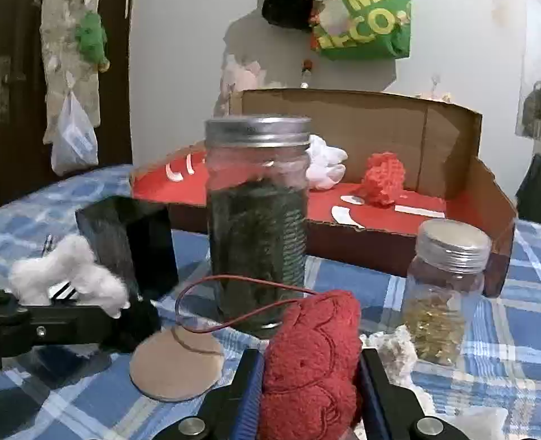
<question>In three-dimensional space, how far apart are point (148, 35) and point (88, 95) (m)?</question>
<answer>0.429 m</answer>
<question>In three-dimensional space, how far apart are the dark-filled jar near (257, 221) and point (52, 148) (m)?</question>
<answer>1.428 m</answer>
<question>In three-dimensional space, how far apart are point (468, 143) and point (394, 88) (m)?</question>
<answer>0.875 m</answer>
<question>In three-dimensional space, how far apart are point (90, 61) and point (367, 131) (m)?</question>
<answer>1.379 m</answer>
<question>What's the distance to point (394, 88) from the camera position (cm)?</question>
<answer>118.5 cm</answer>
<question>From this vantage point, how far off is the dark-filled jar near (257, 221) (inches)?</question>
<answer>6.9 in</answer>
